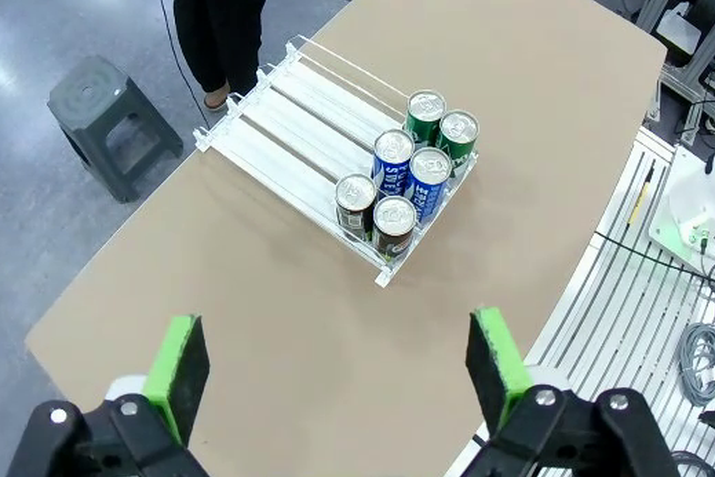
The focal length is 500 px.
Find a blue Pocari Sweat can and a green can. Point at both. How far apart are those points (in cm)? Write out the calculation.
Blue Pocari Sweat can: pixel (393, 149), depth ≈ 61.6 cm
Green can: pixel (460, 128), depth ≈ 62.3 cm
Offset across the image ≈ 9.3 cm
Depth offset = 62.3 - 61.6 = 0.7 cm
Total distance = sqrt(offset across the image^2 + depth offset^2) = sqrt(9.3^2 + 0.7^2) = 9.3 cm
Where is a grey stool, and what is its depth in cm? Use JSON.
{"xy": [95, 97], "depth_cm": 146.6}
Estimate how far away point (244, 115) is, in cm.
81.4
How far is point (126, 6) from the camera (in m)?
2.27
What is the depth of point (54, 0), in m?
2.35
